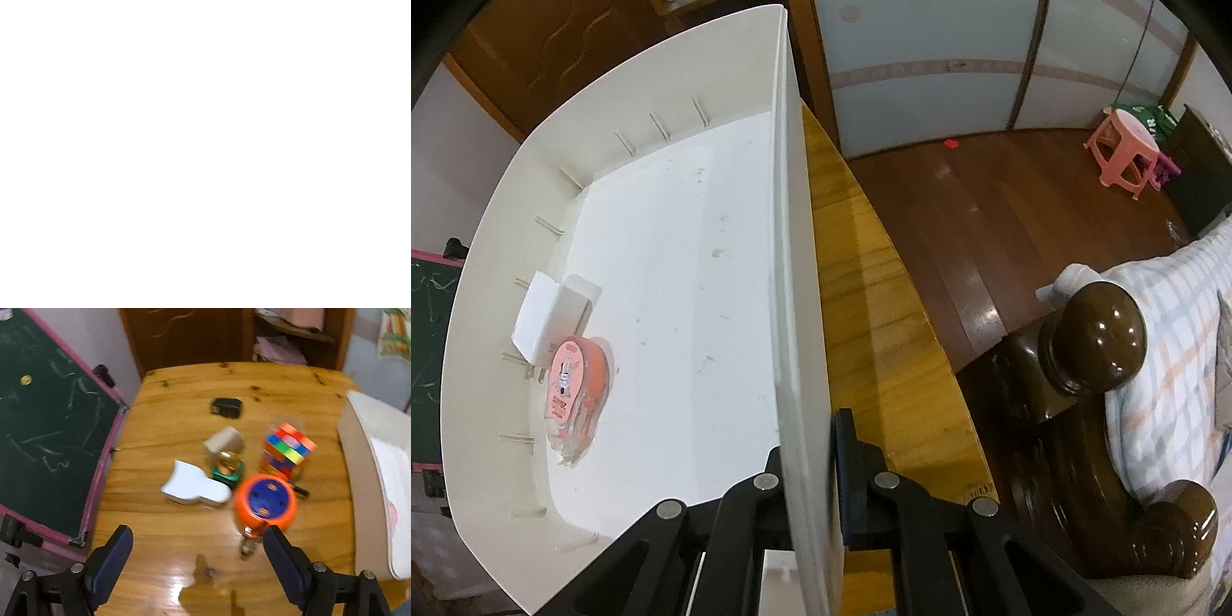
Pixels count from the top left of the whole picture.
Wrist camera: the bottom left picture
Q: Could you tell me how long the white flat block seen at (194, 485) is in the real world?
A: approximately 8.6 centimetres
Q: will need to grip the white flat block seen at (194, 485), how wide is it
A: approximately 4.8 centimetres
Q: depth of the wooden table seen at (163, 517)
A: approximately 26.3 centimetres
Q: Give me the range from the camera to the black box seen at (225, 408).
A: approximately 34.1 centimetres
